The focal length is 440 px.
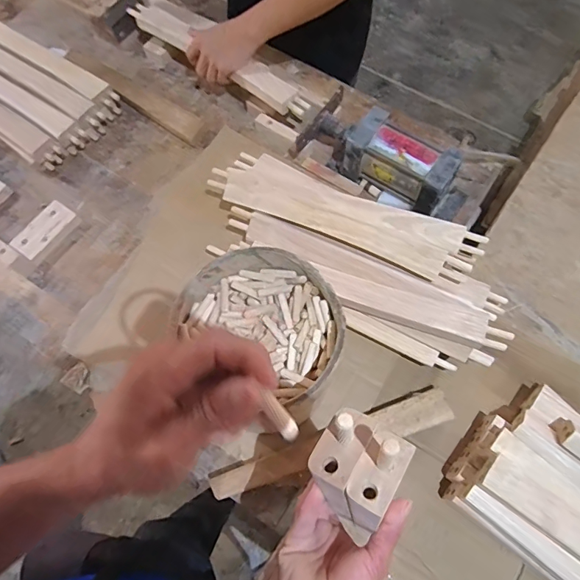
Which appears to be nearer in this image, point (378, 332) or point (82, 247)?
point (378, 332)

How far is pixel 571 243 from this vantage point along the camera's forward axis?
77.0 centimetres

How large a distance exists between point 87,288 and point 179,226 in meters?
0.19

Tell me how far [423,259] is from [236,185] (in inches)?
12.61

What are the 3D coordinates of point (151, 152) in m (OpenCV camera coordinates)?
(-0.264, -0.262, 0.869)

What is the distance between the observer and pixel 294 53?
0.95m

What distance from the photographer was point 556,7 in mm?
1914

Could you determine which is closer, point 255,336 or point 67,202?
point 255,336

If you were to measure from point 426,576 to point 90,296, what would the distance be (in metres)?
0.67

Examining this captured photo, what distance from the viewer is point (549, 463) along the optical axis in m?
0.54

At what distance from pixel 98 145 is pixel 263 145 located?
319 mm

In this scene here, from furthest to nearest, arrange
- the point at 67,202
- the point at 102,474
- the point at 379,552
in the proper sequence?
the point at 67,202
the point at 379,552
the point at 102,474

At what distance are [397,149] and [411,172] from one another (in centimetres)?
4.6

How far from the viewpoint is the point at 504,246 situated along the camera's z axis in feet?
2.52

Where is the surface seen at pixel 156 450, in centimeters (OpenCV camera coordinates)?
(-7.0, 8.5, 22.6)

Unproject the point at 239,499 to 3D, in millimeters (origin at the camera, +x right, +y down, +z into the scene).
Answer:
(-72, 305, 615)

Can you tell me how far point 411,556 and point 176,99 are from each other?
912 mm

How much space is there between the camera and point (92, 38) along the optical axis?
98.9 centimetres

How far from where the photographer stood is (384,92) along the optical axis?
189.4cm

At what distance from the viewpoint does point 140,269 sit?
0.78m

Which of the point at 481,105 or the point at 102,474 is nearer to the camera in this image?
the point at 102,474

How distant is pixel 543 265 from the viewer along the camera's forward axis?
755 millimetres

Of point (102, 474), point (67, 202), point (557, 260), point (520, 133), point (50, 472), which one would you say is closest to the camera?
point (102, 474)
